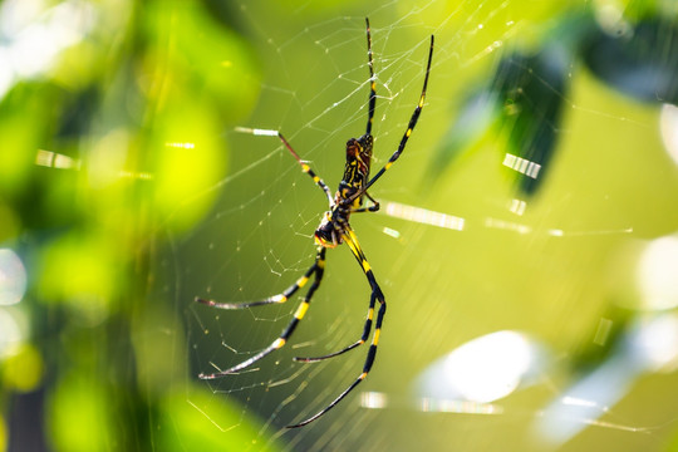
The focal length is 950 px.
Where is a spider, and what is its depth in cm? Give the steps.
Pixel: (335, 236)
Opposite edges: (294, 425), (365, 18)
Apparent size = sqrt((365 - 294)**2 + (425 - 18)**2) = 413 px
Actual size ~ 7.7 cm
Distance from the camera = focal length * actual size / apparent size = 950 * 7.7 / 413 = 17.7 cm
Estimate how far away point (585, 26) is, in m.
0.113
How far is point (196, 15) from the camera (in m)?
0.136
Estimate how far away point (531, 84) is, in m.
0.114
